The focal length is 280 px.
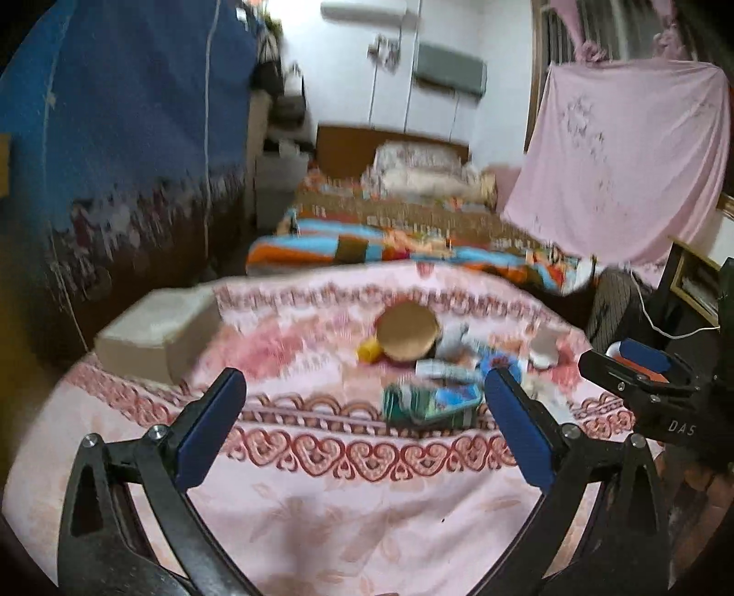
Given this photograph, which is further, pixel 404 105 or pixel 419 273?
pixel 404 105

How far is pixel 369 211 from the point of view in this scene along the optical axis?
1346 millimetres

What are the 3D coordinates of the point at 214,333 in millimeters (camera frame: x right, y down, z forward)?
(-149, 42, 256)

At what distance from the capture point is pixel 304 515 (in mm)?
108

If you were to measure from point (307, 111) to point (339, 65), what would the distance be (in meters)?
0.554

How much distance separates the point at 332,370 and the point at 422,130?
2.693 metres

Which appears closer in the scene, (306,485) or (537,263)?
(306,485)

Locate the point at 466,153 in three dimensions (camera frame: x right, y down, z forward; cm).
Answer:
(101.4, -134.5, 236.9)

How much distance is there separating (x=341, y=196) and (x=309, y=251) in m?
1.142

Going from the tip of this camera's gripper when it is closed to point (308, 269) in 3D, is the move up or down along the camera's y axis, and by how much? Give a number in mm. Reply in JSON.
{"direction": "up", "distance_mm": 85}

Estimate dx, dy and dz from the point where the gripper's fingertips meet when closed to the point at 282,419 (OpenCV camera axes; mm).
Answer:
(-50, 46, 31)

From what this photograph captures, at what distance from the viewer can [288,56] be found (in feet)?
6.060

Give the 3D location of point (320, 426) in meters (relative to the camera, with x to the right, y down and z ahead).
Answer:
(-0.026, 0.083, 0.159)

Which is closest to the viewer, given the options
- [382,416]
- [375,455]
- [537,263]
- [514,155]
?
[375,455]

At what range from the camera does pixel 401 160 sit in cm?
200.9

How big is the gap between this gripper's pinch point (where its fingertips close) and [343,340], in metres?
0.117

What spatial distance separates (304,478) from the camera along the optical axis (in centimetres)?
12.7

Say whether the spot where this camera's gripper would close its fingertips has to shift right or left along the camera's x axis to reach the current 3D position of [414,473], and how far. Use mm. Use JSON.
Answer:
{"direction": "right", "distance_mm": 30}

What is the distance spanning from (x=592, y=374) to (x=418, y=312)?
14.5 centimetres

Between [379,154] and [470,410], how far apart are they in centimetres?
230.3

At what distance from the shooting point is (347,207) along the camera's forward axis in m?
1.355

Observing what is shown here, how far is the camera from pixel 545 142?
1344mm

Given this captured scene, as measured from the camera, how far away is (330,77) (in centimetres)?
200.4

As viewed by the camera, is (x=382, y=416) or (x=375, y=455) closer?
(x=375, y=455)

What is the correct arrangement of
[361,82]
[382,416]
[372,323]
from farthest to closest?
[361,82] → [372,323] → [382,416]

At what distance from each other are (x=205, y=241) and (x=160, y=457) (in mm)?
1274

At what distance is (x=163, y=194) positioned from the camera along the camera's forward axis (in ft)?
2.356
